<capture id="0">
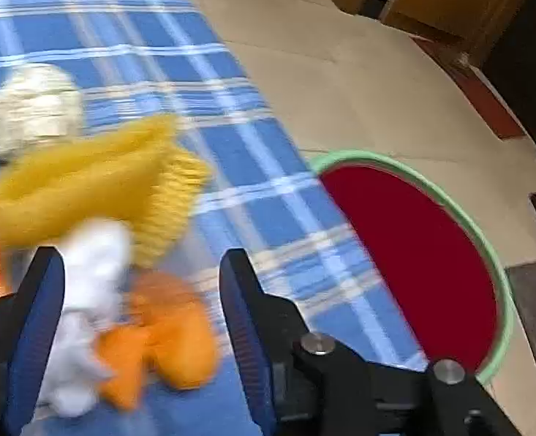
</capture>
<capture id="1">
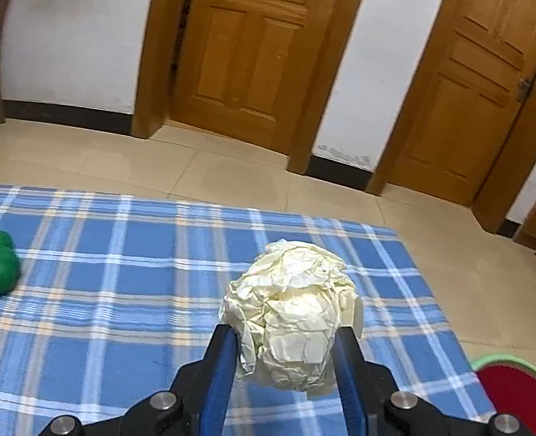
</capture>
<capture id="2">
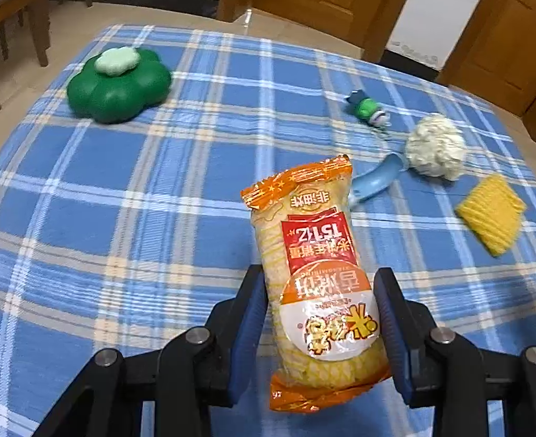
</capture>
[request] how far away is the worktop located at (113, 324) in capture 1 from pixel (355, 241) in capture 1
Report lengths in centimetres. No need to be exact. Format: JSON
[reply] {"value_cm": 29}
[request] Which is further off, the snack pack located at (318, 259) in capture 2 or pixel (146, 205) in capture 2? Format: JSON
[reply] {"value": "pixel (146, 205) in capture 2"}
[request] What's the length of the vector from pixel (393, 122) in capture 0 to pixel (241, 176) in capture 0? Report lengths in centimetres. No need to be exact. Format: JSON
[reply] {"value_cm": 143}
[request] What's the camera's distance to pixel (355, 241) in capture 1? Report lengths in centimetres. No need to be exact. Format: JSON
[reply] {"value_cm": 42}
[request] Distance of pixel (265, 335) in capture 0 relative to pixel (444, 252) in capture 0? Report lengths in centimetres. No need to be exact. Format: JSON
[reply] {"value_cm": 41}
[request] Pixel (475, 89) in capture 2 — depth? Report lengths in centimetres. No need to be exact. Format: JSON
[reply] {"value_cm": 169}
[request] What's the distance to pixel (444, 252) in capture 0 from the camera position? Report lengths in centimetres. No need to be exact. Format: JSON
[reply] {"value_cm": 45}
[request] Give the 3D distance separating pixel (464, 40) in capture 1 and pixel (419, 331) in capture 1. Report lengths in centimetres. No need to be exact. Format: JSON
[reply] {"value_cm": 191}
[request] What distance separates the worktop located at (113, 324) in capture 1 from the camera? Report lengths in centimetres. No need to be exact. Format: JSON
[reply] {"value_cm": 24}
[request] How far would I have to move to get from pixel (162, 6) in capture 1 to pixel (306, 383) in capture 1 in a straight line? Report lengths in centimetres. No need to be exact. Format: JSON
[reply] {"value_cm": 177}
